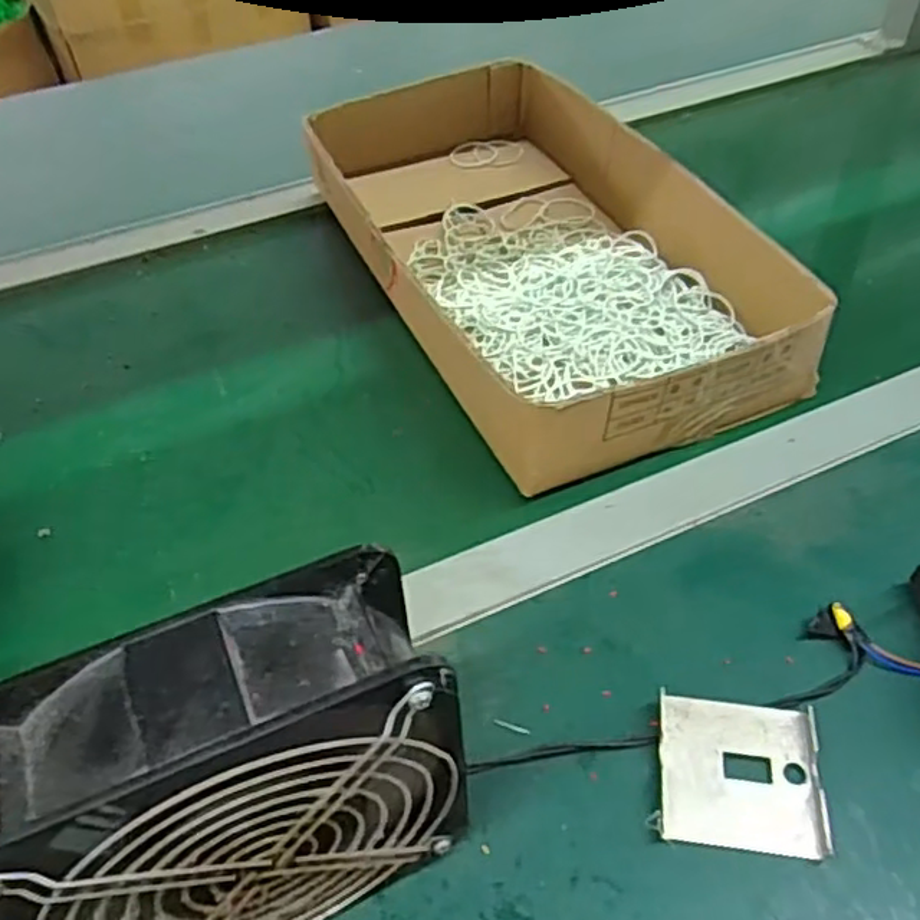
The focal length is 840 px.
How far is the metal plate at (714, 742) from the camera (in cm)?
36.8
